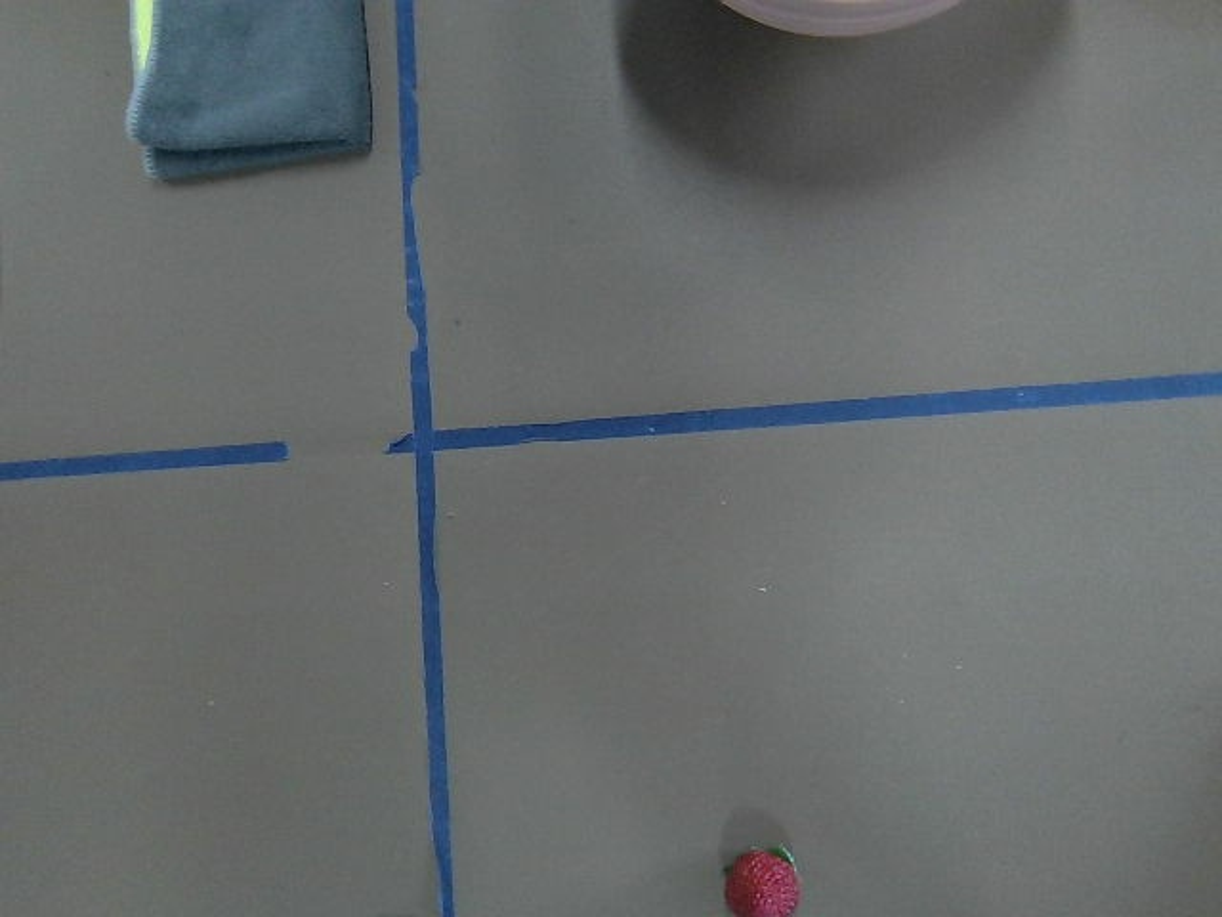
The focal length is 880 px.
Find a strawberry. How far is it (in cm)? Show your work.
Pixel: (760, 879)
Edge pixels: (726, 882), (799, 882)
Span in pixels = 799 − 726 = 73 px
Actual span ≈ 3.1 cm
Depth = focal length × actual span / span in pixels = 880 × 3.1 / 73 = 37.4 cm
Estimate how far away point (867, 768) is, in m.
0.396
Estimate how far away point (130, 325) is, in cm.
46.0
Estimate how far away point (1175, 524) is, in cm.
38.0
